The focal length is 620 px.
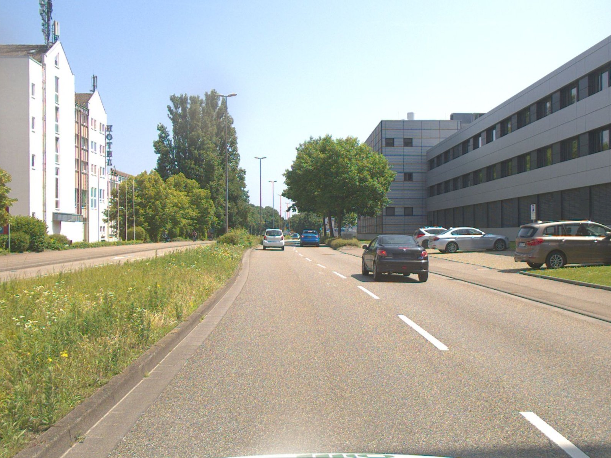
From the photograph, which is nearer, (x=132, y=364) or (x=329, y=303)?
(x=132, y=364)

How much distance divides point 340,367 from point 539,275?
13.9m

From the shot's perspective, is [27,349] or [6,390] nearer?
[6,390]

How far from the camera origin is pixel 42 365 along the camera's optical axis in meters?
5.42

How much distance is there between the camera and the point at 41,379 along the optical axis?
5049mm

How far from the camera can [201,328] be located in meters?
9.65

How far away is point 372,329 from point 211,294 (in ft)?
13.5

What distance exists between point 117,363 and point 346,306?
287 inches

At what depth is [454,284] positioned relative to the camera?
1801 cm

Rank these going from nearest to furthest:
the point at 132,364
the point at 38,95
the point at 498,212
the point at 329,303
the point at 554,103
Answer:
the point at 132,364 < the point at 329,303 < the point at 554,103 < the point at 498,212 < the point at 38,95

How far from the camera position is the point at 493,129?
179 ft

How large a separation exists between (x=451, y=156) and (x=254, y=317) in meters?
60.7

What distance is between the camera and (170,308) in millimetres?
9781

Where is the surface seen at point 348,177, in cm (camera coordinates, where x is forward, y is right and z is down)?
(6161, 432, -491)

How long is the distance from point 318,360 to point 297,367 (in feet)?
1.38

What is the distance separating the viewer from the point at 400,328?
987cm

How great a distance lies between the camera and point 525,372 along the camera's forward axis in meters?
6.88

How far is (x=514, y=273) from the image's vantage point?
20917mm

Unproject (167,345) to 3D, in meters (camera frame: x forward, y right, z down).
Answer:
(7.46, -1.67, 1.34)

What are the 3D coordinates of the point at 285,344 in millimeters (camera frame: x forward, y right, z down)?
(8262, -269, 1467)

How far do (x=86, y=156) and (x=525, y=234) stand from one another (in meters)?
68.5

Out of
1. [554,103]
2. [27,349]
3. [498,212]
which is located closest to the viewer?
[27,349]

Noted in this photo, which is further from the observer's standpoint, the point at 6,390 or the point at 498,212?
the point at 498,212
